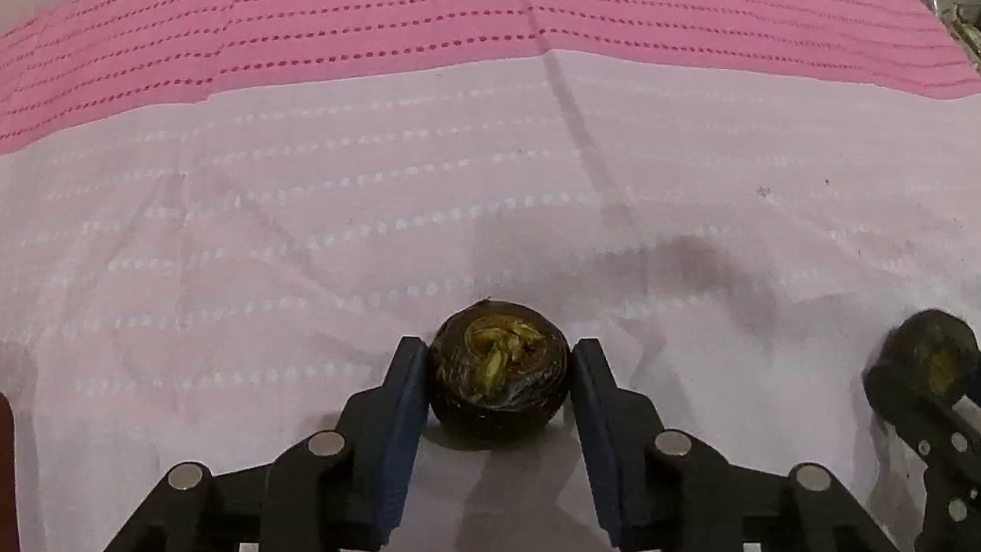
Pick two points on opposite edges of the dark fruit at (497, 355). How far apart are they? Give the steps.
Physical size: about 3.5 cm
Edges: (496, 443), (499, 302)
Apparent size = sqrt((499 - 496)^2 + (443 - 302)^2) = 141 px
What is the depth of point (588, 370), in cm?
10.2
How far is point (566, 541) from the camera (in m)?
0.103
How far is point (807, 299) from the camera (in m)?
0.143
